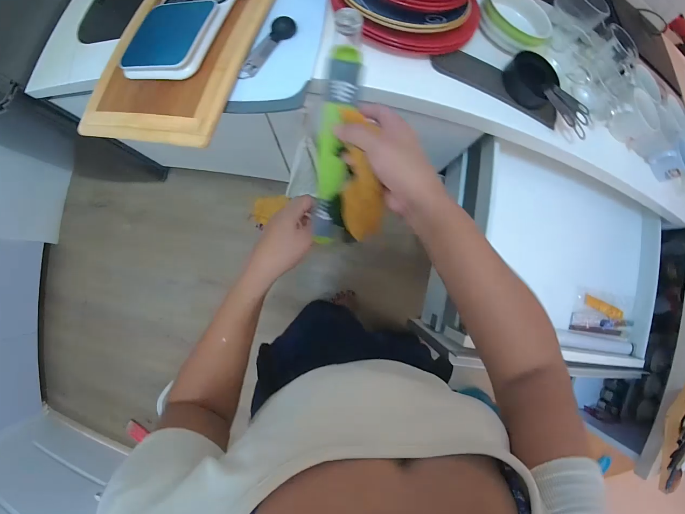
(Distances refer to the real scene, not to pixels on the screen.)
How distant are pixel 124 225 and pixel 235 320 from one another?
1117mm

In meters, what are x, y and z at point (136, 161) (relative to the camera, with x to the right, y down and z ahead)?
(-0.833, -0.402, 1.125)

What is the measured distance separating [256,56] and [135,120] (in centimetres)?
19.8

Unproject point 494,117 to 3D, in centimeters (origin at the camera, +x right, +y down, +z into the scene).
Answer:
(23.6, -21.3, 43.7)

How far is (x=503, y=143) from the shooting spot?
1.681 ft

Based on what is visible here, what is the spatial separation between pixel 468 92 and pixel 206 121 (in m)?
0.381

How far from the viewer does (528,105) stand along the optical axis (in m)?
0.434

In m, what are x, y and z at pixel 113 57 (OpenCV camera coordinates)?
(-0.382, -0.352, 0.390)

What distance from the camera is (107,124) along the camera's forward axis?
377 mm

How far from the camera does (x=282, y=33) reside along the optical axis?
0.400 m

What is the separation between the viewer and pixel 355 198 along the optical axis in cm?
33.0

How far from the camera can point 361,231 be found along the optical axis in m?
0.350

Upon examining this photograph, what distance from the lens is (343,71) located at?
284 mm

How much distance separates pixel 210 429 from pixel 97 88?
0.553 metres

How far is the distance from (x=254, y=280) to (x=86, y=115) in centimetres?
40.6

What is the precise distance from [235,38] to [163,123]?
164 millimetres

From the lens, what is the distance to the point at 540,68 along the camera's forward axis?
395mm

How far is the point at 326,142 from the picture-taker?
1.055ft
